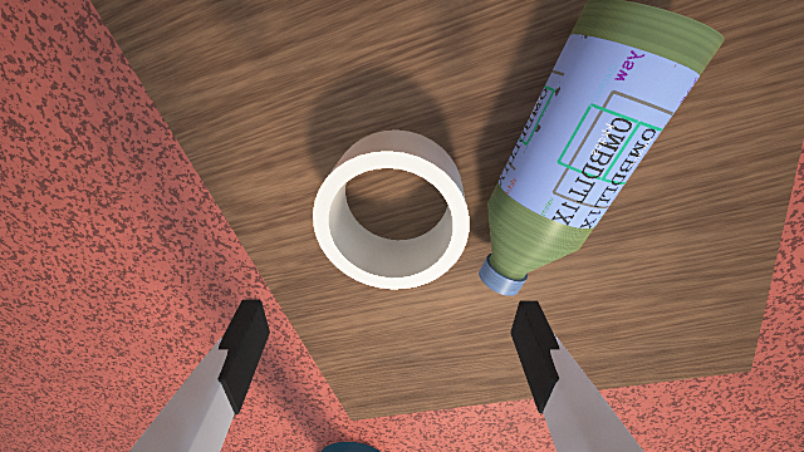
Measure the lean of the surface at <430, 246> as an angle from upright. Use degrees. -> 0°
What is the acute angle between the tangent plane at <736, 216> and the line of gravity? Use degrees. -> 90°
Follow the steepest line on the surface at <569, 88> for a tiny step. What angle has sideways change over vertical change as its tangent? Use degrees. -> 31°
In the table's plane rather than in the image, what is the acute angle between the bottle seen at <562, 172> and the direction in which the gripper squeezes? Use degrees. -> 74°
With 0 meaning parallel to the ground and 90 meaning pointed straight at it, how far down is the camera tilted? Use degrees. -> 61°
